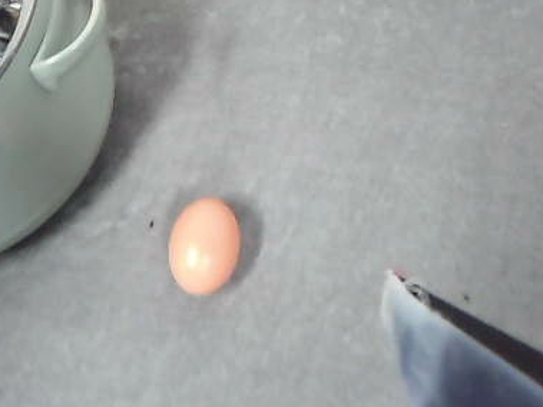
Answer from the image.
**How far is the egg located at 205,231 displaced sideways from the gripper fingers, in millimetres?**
Probably 17mm to the right.

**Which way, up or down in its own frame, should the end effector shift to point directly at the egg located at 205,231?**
Move down.

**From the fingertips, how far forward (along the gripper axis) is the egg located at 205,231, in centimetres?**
About 22.3cm.

